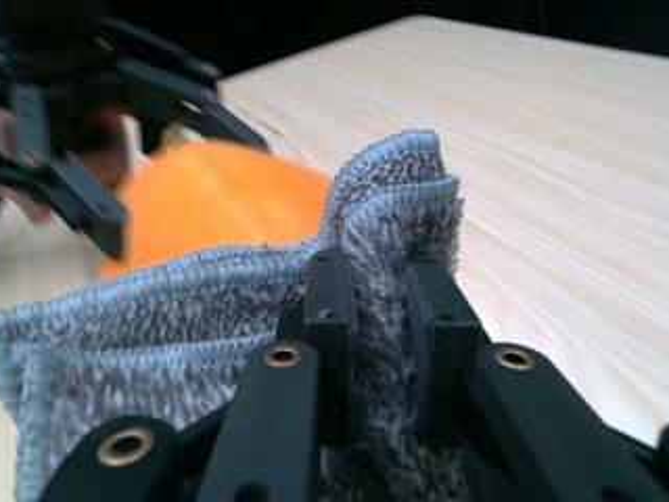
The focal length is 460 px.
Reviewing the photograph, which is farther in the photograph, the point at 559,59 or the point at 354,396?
the point at 559,59

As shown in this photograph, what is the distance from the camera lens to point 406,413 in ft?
0.281

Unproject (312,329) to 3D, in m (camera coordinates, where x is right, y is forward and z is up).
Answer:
(-0.004, 0.074, -0.013)

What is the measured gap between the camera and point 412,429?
0.085 meters

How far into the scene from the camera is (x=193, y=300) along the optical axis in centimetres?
10.6

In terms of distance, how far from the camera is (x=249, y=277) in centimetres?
10.7

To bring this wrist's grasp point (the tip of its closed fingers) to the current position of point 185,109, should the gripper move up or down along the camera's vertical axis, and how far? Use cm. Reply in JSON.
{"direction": "up", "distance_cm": 7.4}

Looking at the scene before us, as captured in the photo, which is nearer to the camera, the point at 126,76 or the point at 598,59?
the point at 126,76

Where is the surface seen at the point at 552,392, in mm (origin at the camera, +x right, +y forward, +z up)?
(30, 62, -19)

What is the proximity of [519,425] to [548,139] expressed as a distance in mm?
339

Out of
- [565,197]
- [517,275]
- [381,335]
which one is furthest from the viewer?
[565,197]

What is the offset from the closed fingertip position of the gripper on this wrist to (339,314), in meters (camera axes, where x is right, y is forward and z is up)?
(-0.006, -0.037, -0.004)

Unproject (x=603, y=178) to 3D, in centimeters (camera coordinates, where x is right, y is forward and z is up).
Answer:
(17.5, 29.8, 4.7)

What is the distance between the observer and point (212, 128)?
0.680ft

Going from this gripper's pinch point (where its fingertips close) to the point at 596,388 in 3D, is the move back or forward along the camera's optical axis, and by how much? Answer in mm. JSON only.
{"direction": "forward", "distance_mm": 75}

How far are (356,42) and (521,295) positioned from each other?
1.601ft

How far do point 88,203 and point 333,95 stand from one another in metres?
0.361

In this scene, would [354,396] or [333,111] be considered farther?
[333,111]

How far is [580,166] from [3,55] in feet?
1.083

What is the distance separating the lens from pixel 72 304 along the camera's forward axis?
0.335 ft

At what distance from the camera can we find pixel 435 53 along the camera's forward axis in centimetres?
53.0

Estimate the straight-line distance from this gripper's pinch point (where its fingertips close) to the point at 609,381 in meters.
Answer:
0.140

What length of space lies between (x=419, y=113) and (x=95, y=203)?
321 millimetres

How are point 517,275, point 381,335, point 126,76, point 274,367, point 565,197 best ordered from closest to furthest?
point 274,367 < point 381,335 < point 126,76 < point 517,275 < point 565,197

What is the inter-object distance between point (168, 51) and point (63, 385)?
184 mm

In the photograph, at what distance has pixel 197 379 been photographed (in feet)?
0.330

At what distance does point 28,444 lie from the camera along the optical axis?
0.282ft
